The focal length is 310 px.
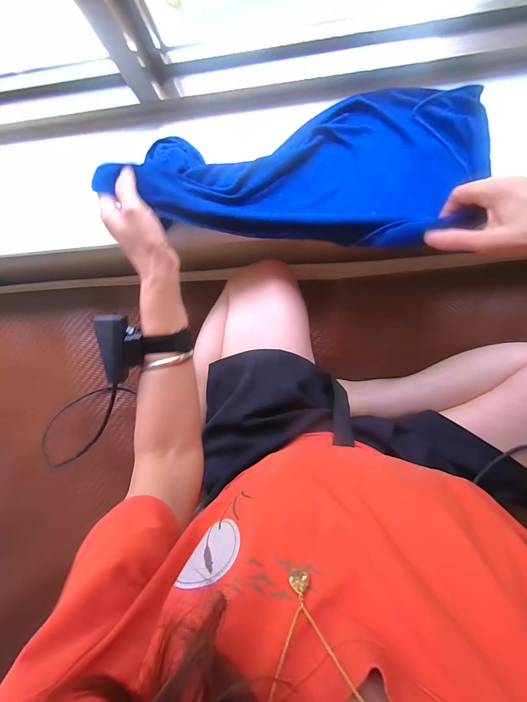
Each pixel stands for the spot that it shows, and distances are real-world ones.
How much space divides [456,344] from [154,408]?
1.714 feet

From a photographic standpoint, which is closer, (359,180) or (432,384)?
(359,180)

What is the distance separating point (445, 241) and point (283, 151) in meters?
0.245

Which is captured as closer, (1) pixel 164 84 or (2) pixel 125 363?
(2) pixel 125 363

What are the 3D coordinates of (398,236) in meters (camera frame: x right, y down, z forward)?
(0.173, -0.147, 0.391)

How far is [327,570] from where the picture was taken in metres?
0.183

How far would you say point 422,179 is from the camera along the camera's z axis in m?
0.403

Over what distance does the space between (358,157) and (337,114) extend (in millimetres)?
64

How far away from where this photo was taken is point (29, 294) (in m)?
0.717

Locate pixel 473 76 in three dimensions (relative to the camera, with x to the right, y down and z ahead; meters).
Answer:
(0.376, -0.492, 0.546)

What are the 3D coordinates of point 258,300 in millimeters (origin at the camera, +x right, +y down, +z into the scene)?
(-8, -79, 477)

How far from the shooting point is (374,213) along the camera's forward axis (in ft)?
1.346

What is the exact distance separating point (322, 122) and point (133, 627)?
21.28 inches

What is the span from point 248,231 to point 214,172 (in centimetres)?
10.7

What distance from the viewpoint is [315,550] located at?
0.636ft

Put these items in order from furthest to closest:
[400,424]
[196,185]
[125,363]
[400,424], [196,185], [125,363]

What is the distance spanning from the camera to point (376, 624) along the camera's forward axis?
6.19 inches

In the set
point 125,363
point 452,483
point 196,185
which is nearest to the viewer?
point 452,483

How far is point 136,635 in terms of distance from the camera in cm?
16.8

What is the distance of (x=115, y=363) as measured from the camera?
324 millimetres

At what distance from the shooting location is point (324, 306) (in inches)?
22.04

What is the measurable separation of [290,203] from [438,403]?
0.365 metres

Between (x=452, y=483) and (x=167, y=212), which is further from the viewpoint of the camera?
(x=167, y=212)
